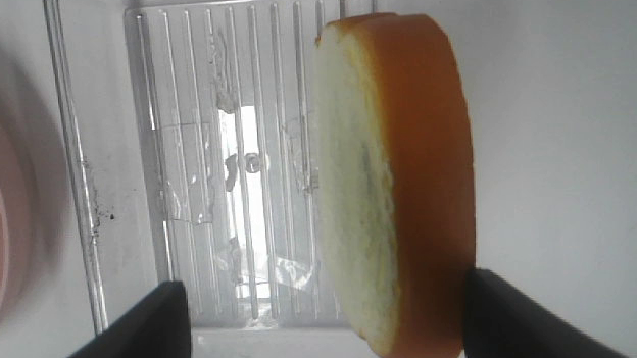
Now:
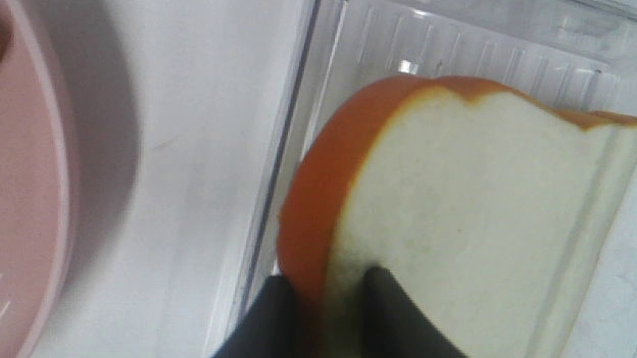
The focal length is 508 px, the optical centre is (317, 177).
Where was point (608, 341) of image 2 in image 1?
hidden
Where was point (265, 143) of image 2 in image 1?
[137, 122]
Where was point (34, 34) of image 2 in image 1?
out of view
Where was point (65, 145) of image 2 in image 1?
[1, 149]
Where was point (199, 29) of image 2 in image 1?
[74, 62]
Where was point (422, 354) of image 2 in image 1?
on the gripper
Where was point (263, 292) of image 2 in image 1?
on the gripper
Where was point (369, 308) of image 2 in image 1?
on the gripper
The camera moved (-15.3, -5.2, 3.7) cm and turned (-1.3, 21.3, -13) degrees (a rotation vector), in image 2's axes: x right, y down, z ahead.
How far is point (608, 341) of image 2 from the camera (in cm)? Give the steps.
Same point in image 1: hidden, so can't triangulate
Depth by eye ≈ 22.4 cm
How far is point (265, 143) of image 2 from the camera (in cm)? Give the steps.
Same point in image 1: (137, 122)
Lens distortion: small
Without the rotation = (137, 122) rotated by (1.3, -21.3, 13) degrees = (-96, 22)
Shift in x = -96 − 265 = -361 px
Pixels from centre = -96 − 317 = -413 px
Depth = (focal length × move right − pixels from centre × move ahead) ÷ shift = (508 × (-15.3) − (-413) × 3.7) ÷ (-361) = (-7772.4 − (-1528.1)) ÷ (-361) = -6244.3 ÷ (-361) = 17.3 cm
